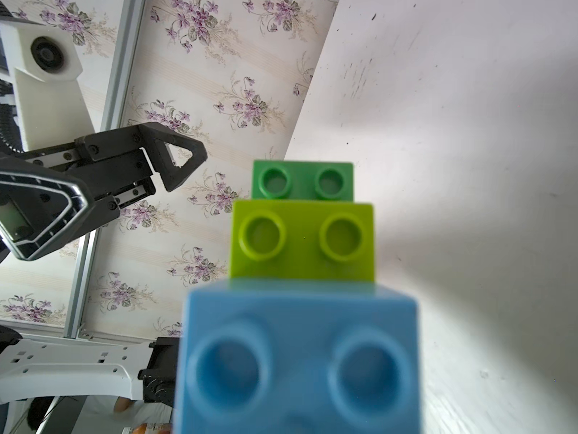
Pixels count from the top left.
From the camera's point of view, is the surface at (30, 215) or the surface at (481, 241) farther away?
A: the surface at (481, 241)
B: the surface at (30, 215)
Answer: B
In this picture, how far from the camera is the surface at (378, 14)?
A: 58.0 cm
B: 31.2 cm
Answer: B
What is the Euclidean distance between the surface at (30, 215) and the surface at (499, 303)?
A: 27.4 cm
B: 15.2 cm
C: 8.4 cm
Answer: A
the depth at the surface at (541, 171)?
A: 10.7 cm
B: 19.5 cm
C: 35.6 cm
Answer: A
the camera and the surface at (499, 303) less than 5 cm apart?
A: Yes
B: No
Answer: B
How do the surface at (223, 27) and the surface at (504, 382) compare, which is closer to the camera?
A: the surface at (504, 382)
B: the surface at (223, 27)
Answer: A
